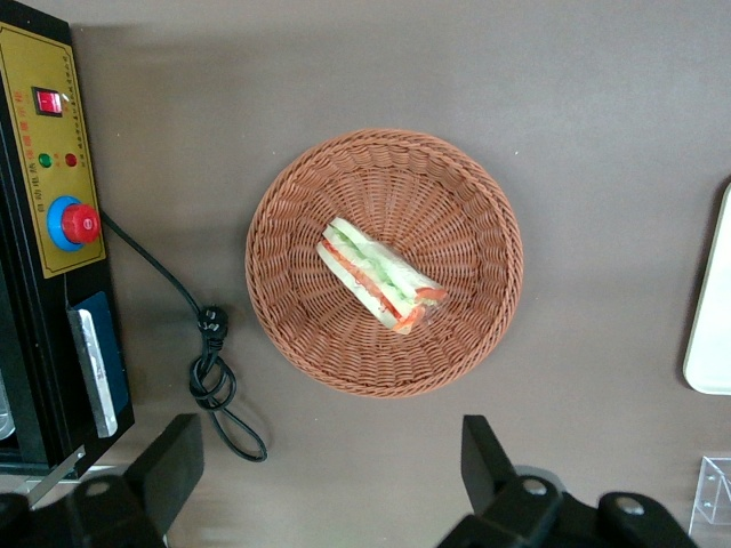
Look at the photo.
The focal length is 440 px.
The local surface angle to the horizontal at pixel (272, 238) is 61 degrees.
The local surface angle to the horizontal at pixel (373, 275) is 46 degrees.
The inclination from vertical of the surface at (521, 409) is 90 degrees.
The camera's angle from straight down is 15 degrees.
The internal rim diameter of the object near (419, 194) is 273 mm.
